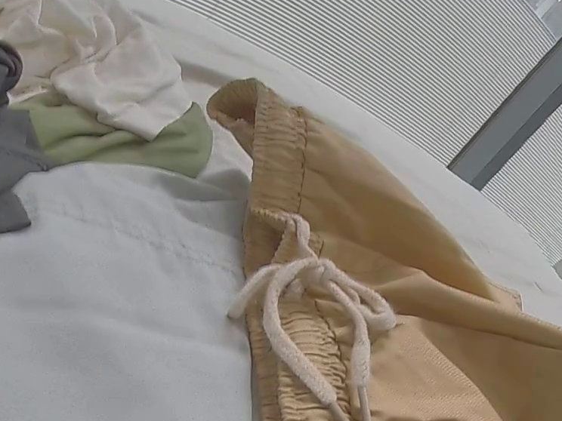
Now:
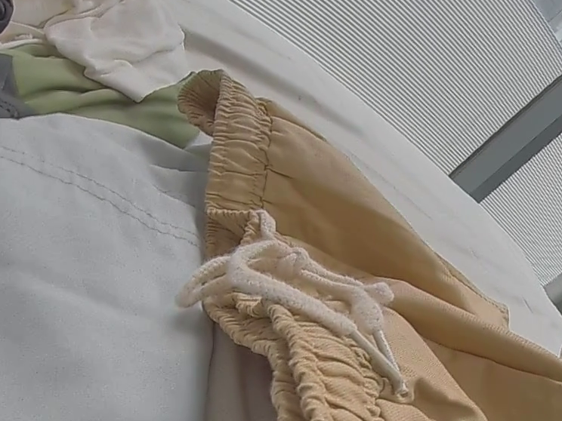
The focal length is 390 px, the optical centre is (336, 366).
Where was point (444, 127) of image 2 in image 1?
[437, 120]
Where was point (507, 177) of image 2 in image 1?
[505, 162]
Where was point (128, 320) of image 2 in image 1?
[177, 343]
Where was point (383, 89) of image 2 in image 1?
[372, 89]
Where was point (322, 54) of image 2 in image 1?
[309, 62]
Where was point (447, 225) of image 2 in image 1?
[451, 218]
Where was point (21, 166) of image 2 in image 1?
[64, 216]
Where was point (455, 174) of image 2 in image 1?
[452, 165]
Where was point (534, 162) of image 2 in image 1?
[530, 144]
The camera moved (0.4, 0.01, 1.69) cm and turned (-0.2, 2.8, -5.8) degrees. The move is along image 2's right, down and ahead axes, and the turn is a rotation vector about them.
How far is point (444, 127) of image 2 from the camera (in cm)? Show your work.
Same point in image 1: (437, 120)
Lens distortion: too large to triangulate
Depth ≈ 120.3 cm
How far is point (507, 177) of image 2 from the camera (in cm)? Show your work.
Same point in image 1: (505, 162)
Lens distortion: too large to triangulate
Depth ≈ 127.2 cm
